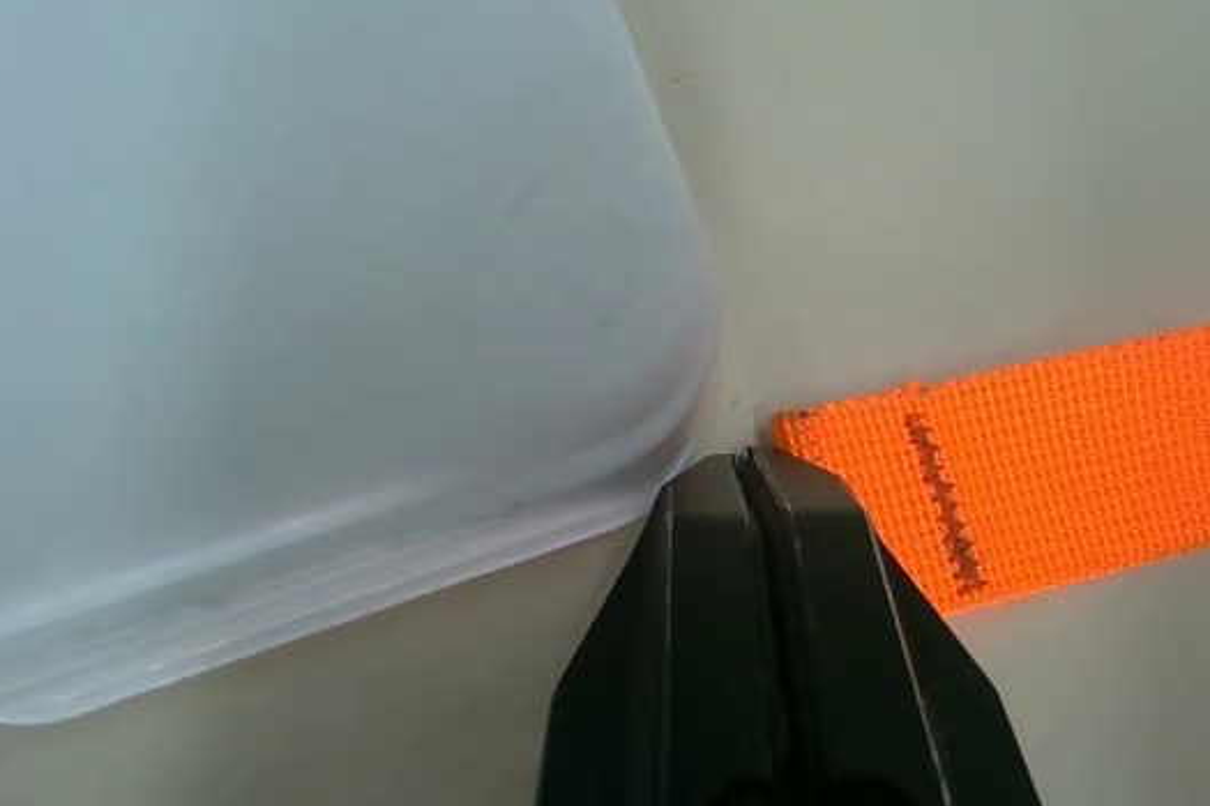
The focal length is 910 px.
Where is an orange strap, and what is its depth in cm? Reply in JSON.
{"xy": [1114, 454], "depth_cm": 10.3}
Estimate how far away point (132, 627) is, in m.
0.081
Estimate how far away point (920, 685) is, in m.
0.062
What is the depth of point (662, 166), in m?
0.098
